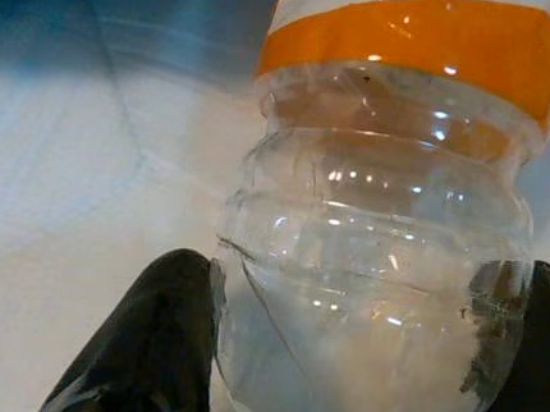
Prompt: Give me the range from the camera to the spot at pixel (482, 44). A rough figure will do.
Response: 7 centimeters.

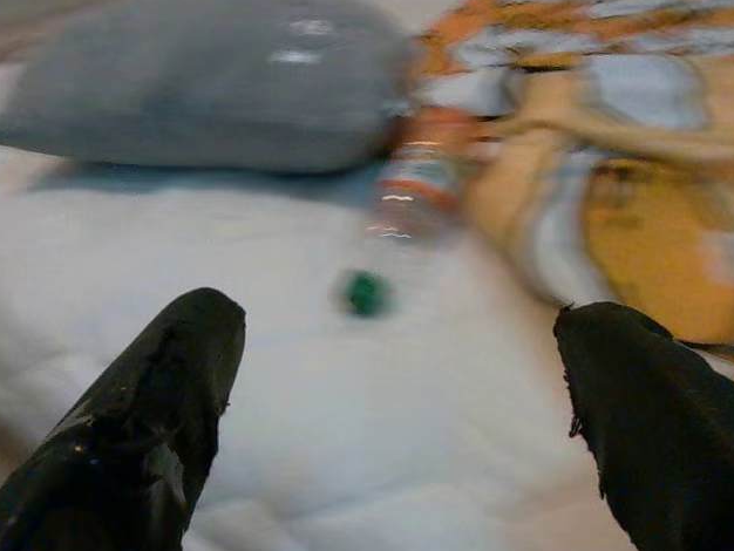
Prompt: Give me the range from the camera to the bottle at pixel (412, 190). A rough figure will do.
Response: 34 centimeters.

